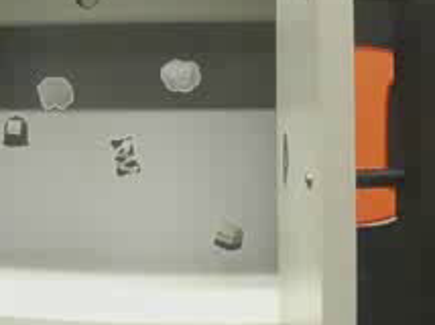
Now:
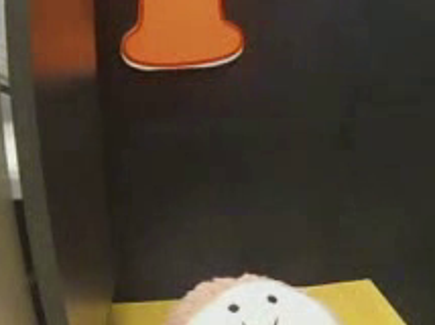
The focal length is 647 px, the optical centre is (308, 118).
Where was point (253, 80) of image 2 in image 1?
[415, 240]
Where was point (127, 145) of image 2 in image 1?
hidden
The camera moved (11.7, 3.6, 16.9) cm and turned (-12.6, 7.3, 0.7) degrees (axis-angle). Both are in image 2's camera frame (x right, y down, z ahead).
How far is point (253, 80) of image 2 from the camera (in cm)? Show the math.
In image 1: (415, 240)
Lens distortion: too large to triangulate
Depth ≈ 85.8 cm
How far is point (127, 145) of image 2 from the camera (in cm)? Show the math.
In image 1: hidden, so can't triangulate
Depth ≈ 82.0 cm
